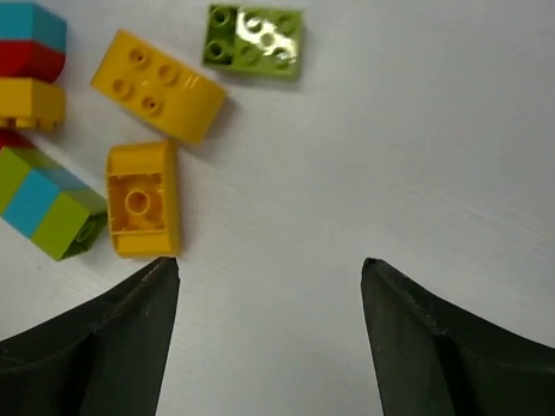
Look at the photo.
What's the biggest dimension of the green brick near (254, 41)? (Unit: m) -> 0.048
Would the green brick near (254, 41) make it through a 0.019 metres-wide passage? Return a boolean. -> False
